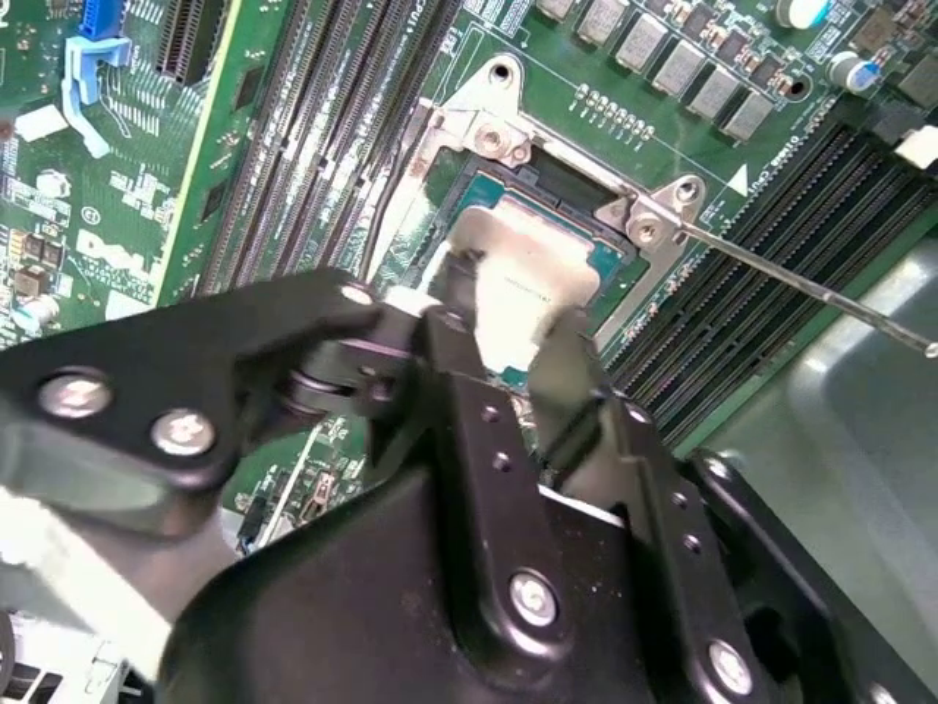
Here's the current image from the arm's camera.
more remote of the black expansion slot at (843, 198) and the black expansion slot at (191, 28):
black expansion slot at (843, 198)
